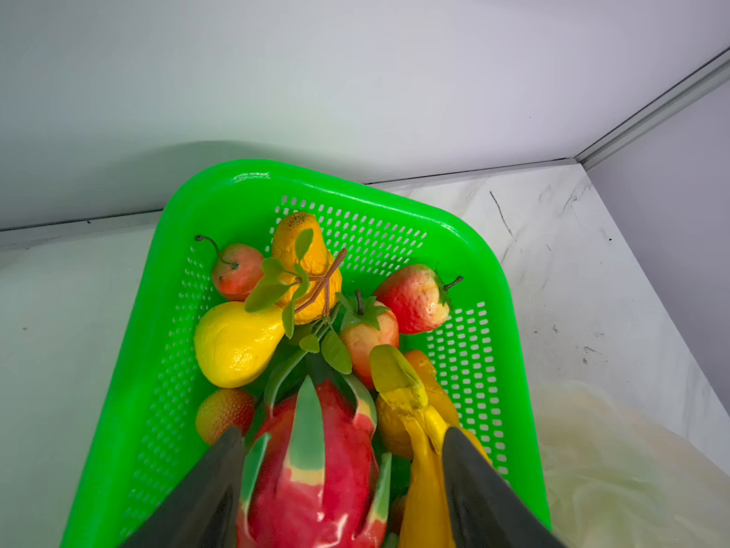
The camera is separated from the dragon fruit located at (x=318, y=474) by 0.164 m.
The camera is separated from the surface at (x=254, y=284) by 0.222 m.
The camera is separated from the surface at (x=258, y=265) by 0.226 m.
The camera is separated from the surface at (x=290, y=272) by 0.209 m.
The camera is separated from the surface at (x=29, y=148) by 0.178 m.
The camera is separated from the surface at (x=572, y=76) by 0.366 m.
